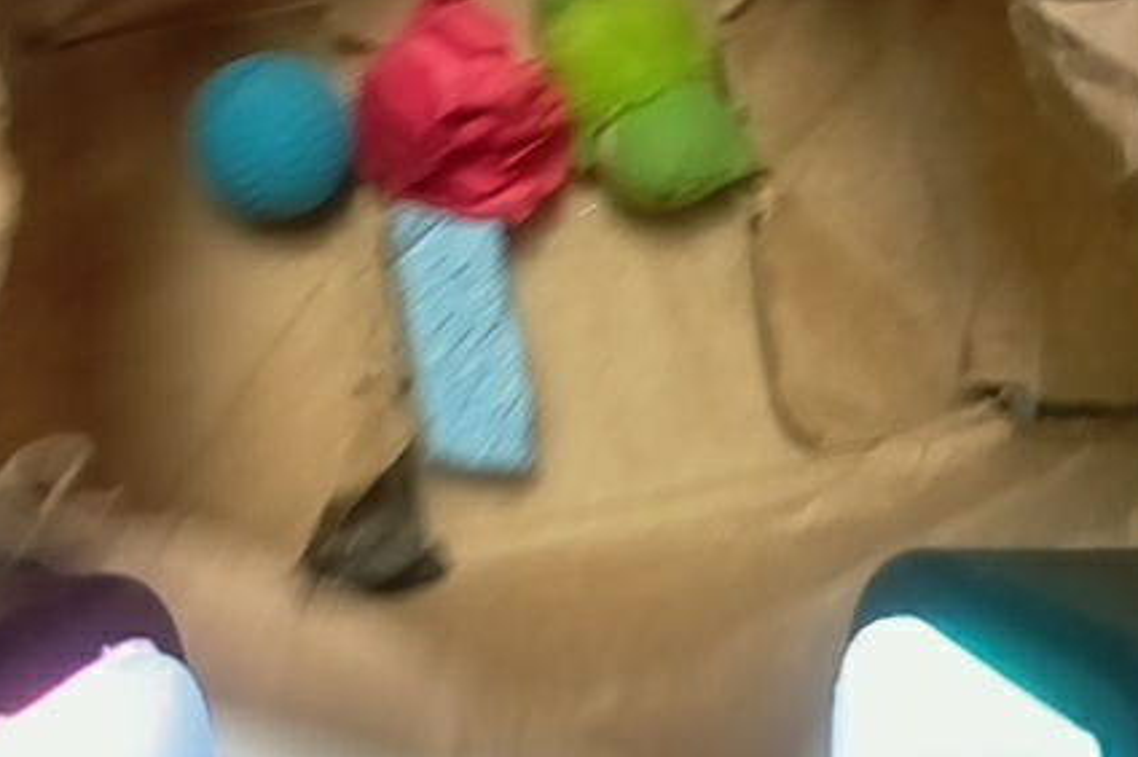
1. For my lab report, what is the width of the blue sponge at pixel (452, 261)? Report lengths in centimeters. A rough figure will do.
3
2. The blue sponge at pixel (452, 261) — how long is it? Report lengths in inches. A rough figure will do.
3
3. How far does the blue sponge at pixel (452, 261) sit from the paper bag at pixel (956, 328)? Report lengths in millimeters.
142
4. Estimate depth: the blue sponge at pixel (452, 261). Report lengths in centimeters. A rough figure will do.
23
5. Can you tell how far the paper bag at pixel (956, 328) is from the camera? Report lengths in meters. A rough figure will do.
0.24
